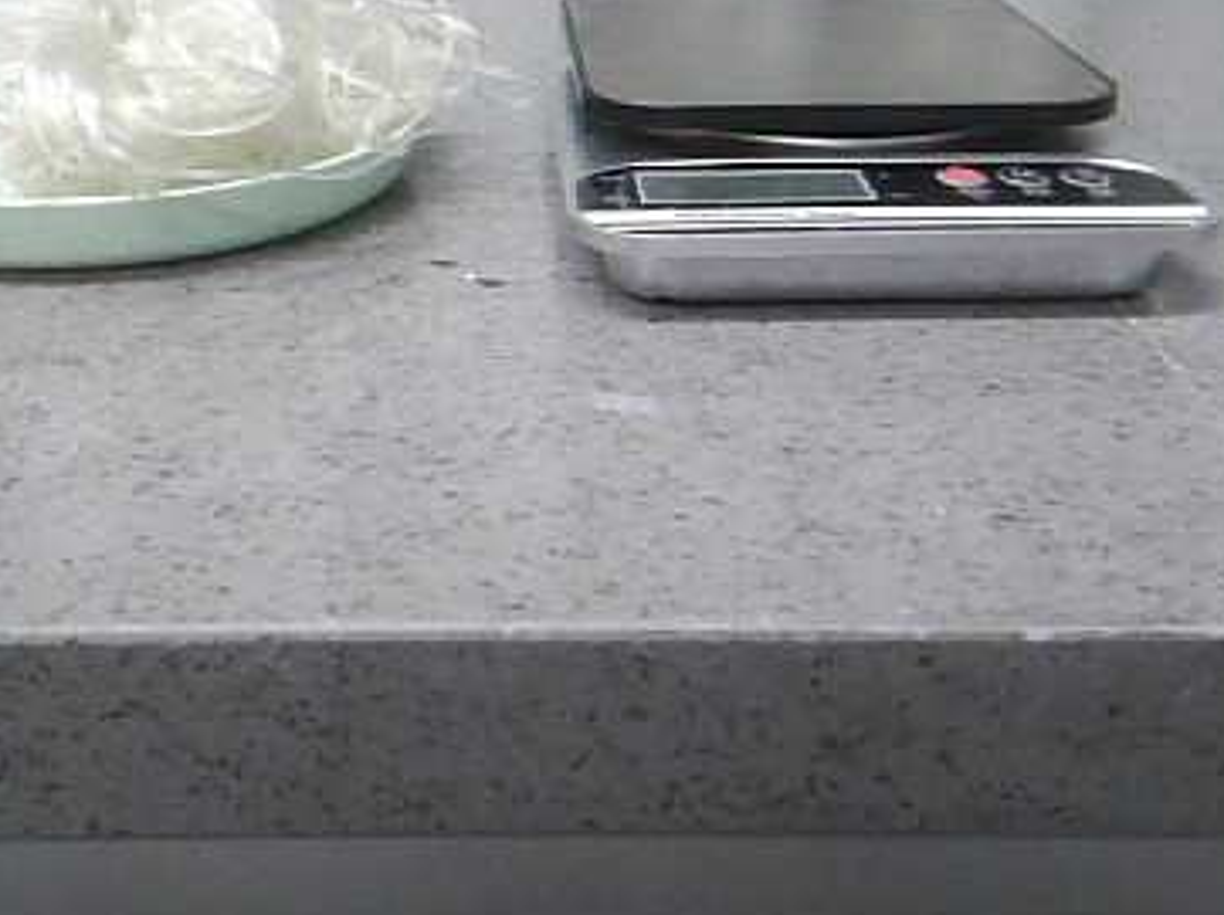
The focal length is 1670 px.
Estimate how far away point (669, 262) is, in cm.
36.2
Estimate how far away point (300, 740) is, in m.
0.265
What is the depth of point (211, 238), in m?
0.399
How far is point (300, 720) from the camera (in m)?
0.264
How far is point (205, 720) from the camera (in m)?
0.263
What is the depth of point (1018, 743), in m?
0.266
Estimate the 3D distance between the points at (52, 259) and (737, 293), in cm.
15.8
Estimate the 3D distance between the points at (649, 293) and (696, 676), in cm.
13.2
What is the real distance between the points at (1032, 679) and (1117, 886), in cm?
6.5
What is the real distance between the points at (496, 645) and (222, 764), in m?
0.049
